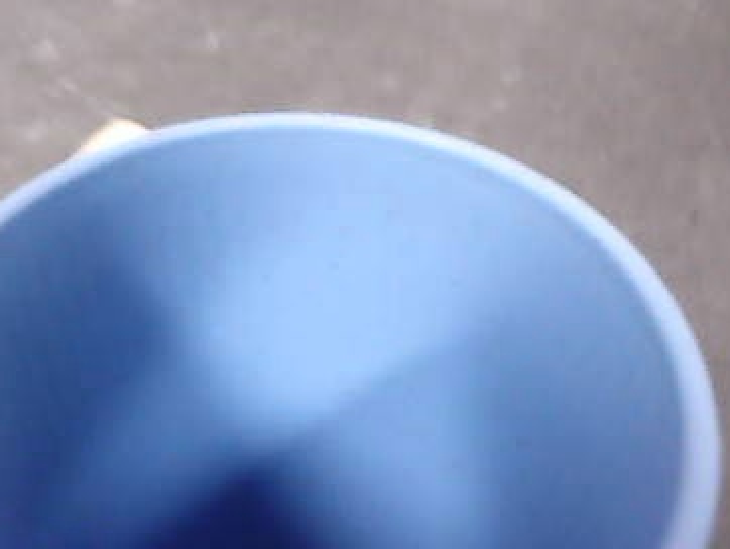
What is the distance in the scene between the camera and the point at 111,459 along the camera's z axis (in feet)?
0.395

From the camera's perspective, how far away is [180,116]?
1.649 ft

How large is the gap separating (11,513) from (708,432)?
7.3 centimetres

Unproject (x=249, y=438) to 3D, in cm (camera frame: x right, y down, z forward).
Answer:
(-1.7, 2.5, 13.5)

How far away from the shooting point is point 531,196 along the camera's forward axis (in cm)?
10.1

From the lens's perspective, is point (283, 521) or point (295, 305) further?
point (283, 521)

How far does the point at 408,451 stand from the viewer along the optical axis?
5.14 inches

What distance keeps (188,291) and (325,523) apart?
0.162 ft

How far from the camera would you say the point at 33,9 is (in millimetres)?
577

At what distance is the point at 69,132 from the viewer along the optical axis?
1.620 feet

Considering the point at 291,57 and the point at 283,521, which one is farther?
the point at 291,57

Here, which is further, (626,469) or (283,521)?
(283,521)

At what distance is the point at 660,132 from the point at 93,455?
426 mm

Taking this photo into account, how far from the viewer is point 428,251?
114 mm

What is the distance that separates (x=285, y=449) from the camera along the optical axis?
0.137 meters

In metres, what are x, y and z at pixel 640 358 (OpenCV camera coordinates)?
(0.026, 0.008, 0.089)

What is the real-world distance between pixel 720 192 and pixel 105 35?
1.184ft

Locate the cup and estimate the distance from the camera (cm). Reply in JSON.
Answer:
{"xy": [295, 426], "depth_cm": 13.5}
